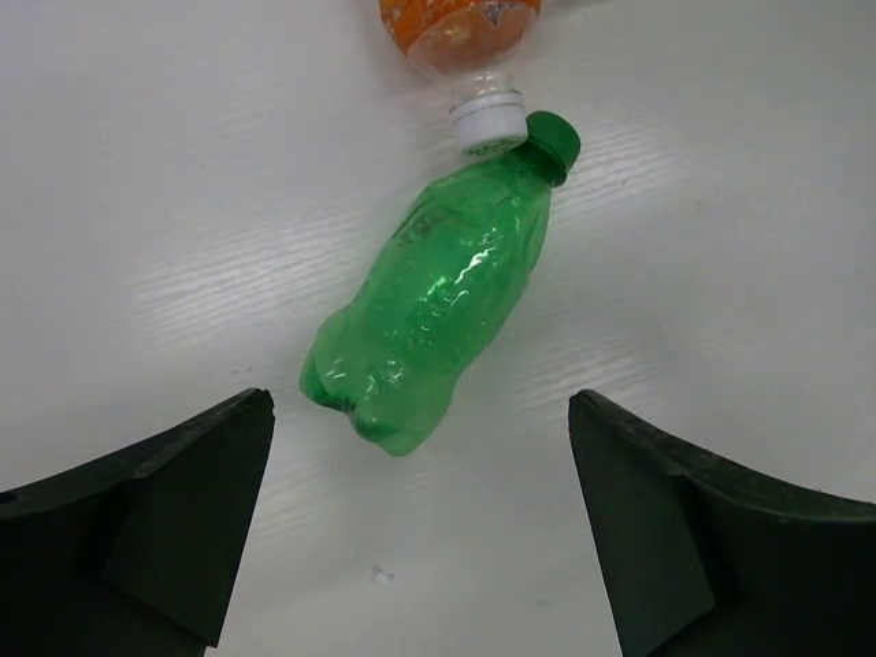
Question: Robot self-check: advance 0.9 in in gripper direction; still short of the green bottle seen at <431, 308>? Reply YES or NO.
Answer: YES

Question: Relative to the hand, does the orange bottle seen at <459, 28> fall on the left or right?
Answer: Right

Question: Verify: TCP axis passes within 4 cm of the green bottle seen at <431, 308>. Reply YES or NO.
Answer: YES

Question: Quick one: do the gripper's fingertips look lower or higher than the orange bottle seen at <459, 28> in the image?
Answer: Lower

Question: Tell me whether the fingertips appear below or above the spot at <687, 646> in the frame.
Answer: Above

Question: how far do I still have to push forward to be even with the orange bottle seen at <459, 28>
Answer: 13.9 cm

